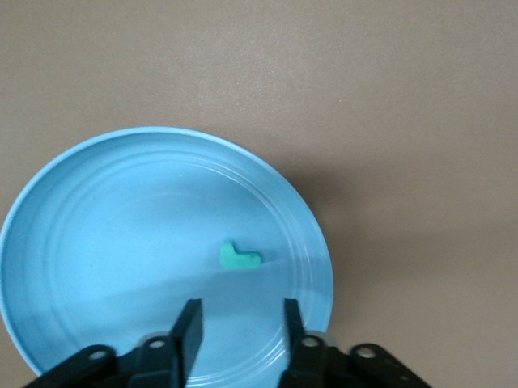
How much left-right adjustment before the fingers are lined up with the blue plate at pixel (97, 242)?
(A) 95 millimetres to the left
(B) 95 millimetres to the right
A
From this vantage point, how far off is the blue plate at pixel (97, 242)?
(A) 326 millimetres
(B) 200 millimetres
(C) 122 millimetres
(D) 533 millimetres
B
